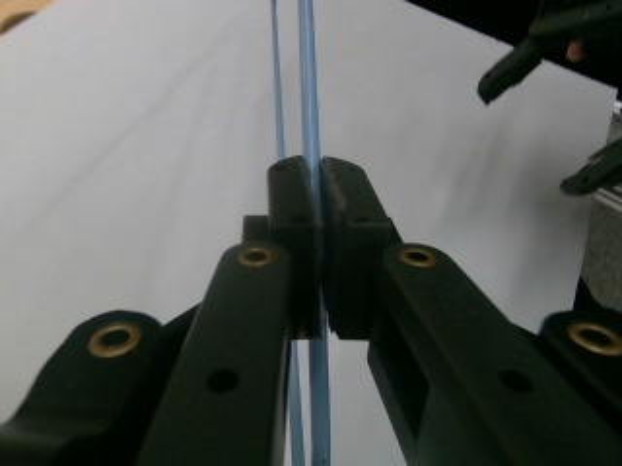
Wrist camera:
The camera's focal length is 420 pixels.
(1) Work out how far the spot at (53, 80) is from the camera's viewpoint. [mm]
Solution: Close to 326 millimetres.
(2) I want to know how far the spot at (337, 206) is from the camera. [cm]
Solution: Maybe 9 centimetres.
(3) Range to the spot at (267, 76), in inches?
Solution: Close to 15 inches.
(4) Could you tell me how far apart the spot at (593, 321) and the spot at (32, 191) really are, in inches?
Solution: Best guess: 12 inches.
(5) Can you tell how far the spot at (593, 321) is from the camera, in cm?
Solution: Roughly 7 centimetres.
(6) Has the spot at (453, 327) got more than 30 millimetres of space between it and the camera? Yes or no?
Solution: yes
